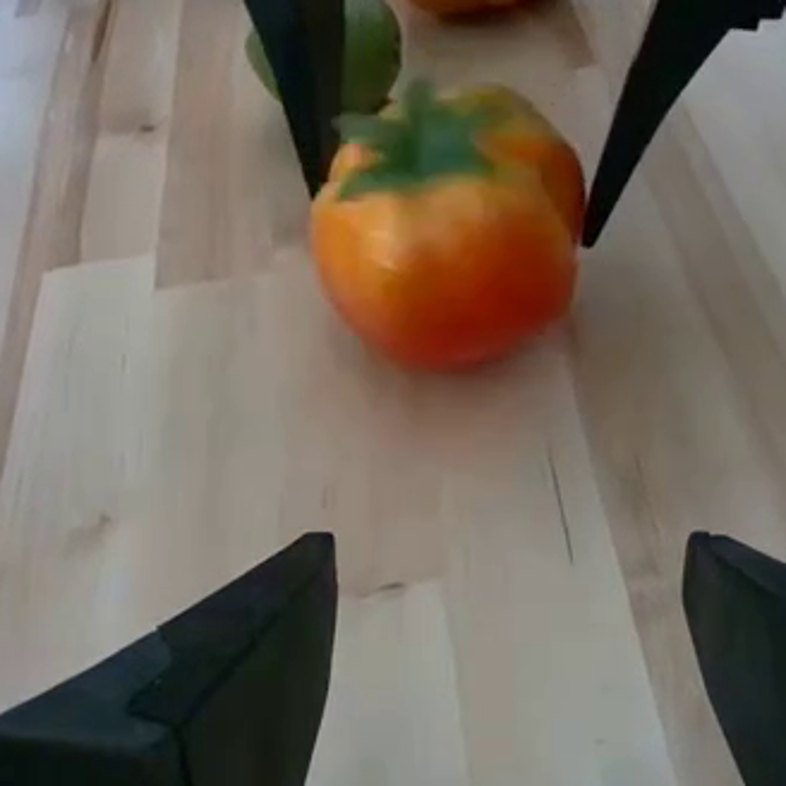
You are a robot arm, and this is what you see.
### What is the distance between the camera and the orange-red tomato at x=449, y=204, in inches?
Around 7.7 in.

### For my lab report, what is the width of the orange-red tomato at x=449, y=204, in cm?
Around 7.1 cm.

